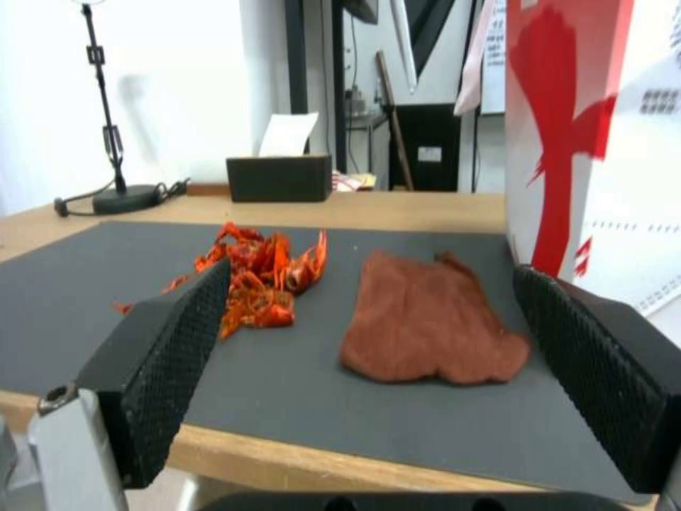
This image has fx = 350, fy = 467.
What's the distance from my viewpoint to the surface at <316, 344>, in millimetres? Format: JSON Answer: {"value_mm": 335}
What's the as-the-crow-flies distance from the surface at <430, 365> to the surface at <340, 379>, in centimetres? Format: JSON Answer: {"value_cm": 7.5}
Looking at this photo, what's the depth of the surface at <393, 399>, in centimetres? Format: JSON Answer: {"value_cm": 27.0}
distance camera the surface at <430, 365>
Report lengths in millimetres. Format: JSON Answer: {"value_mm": 281}
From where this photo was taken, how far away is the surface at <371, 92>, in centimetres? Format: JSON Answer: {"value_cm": 275.7}
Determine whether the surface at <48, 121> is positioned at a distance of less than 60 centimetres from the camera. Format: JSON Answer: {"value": false}
